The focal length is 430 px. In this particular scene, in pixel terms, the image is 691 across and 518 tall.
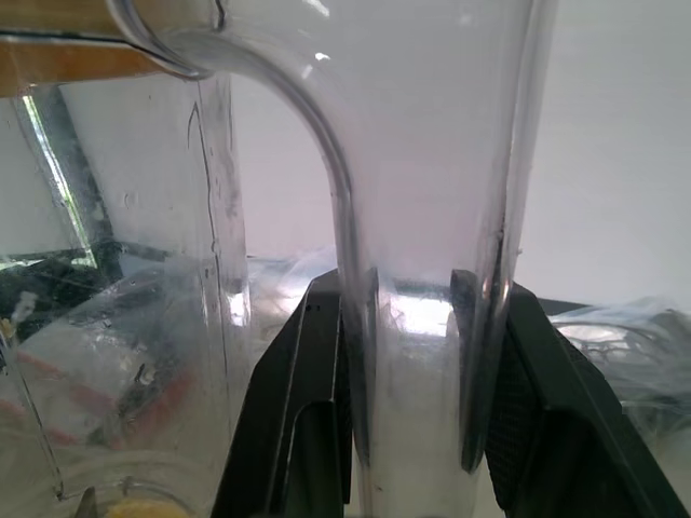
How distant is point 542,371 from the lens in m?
0.062

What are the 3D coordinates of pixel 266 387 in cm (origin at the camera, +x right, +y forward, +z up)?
(-1.1, 6.2, -1.9)

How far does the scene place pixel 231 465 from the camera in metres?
0.058

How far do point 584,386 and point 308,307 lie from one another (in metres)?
0.044

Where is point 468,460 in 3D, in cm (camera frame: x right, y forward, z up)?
(2.3, 7.5, -3.6)

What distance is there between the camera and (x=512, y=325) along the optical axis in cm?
7.0

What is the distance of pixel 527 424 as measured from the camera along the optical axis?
0.062m

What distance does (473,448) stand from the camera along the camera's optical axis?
7.4 cm

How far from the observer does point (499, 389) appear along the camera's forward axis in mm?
70

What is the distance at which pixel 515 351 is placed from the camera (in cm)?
6.6

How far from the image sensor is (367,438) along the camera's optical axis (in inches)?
3.01

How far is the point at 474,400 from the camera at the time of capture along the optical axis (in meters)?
0.073

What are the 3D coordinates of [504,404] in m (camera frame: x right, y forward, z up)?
(0.026, 0.068, -0.023)
